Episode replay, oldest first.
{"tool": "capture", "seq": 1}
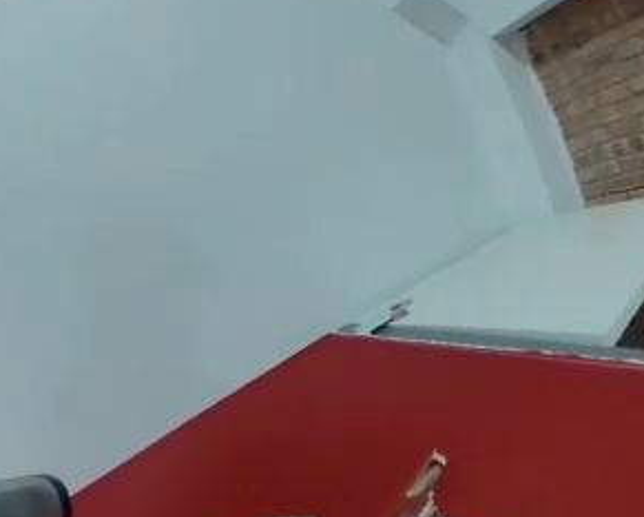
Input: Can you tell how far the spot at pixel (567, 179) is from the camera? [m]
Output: approx. 1.102 meters
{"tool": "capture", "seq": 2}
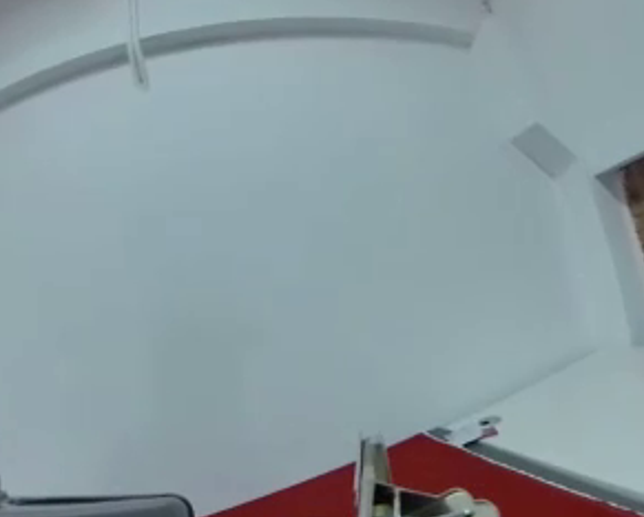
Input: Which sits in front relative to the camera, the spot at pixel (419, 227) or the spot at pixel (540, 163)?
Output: the spot at pixel (419, 227)
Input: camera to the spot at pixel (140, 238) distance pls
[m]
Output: approx. 0.866 meters
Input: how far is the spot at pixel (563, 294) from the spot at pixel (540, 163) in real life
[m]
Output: approx. 0.535 meters
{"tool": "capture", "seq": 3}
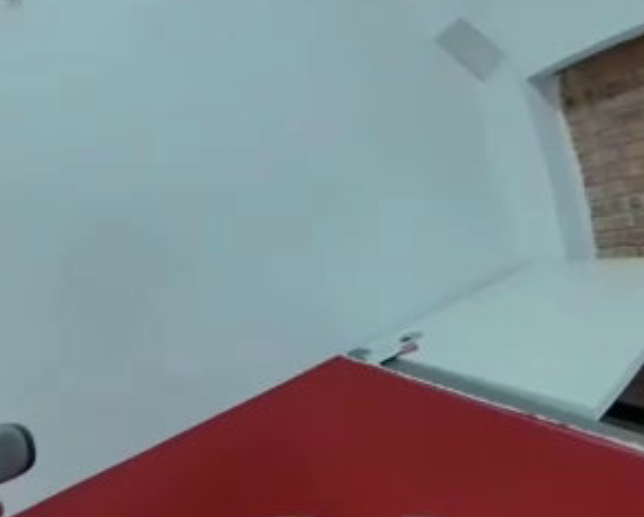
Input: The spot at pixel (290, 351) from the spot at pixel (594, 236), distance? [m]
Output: approx. 1.240 meters
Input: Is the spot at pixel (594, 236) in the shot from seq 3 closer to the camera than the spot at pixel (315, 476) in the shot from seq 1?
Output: no
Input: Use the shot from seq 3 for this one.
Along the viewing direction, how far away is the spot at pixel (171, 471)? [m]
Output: approx. 0.539 meters
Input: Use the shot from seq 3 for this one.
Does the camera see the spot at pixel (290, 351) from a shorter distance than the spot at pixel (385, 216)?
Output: yes
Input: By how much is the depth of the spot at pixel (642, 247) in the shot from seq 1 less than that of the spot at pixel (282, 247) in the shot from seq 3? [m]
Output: 0.404 meters
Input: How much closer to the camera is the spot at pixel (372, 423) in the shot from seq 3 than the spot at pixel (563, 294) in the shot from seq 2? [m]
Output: 0.605 meters
